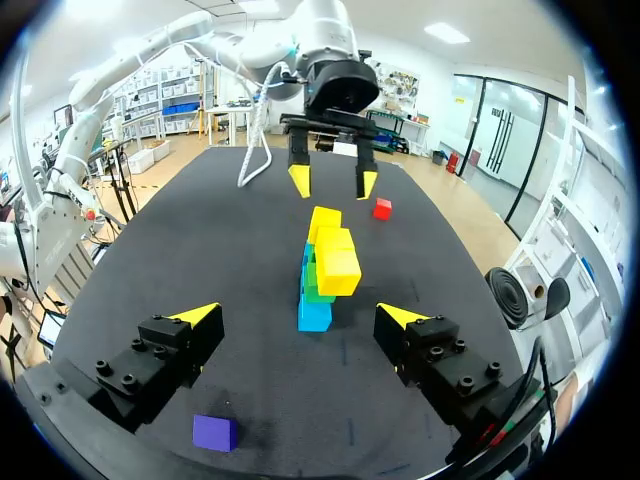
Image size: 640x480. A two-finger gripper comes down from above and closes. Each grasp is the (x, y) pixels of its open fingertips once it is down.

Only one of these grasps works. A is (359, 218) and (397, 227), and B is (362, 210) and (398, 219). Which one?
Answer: B

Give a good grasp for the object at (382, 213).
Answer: [[368, 209], [392, 215]]

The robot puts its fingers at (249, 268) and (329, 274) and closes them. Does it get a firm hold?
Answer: No

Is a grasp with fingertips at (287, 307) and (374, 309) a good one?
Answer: No

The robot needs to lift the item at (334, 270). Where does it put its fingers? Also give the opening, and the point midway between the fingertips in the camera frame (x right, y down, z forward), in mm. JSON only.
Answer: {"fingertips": [[289, 258], [363, 265]], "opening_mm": 75, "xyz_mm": [21, 30, 208]}

